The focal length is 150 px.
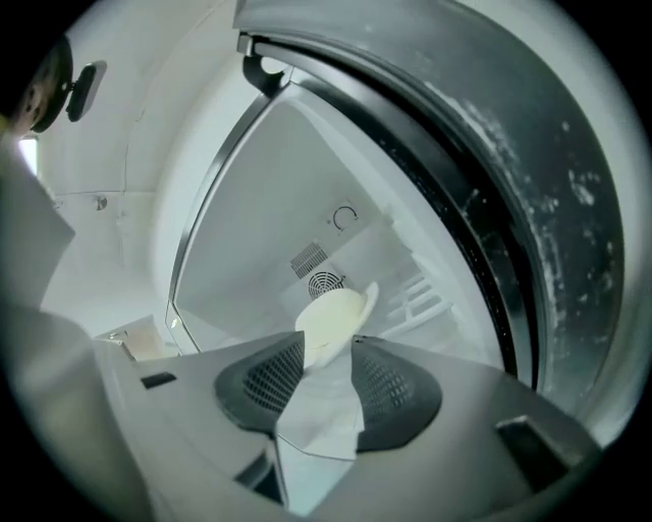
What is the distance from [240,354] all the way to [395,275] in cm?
27.2

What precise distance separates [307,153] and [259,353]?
0.168m

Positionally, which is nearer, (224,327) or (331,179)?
(331,179)

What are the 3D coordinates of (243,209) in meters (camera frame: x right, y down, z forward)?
(-0.094, -0.057, 0.157)

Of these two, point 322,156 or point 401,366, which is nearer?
point 401,366

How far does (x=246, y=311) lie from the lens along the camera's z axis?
1.105 ft

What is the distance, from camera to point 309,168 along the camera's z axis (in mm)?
158

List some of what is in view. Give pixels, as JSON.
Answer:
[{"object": "plate", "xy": [331, 317]}]

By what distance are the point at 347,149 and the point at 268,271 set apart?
353 mm

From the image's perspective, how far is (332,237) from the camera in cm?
30.5

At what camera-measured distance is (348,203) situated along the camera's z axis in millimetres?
279

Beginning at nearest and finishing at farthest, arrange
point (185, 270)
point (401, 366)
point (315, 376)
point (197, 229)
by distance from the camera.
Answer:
point (401, 366), point (197, 229), point (185, 270), point (315, 376)

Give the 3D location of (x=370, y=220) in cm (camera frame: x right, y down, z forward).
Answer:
(7.9, -7.2, 27.2)

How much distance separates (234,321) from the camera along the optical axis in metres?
0.299

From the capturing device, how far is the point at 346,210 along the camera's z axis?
0.931 ft

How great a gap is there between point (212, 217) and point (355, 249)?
9.27 inches

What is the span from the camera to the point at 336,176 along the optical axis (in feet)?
0.680

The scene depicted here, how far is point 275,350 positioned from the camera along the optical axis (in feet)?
0.256
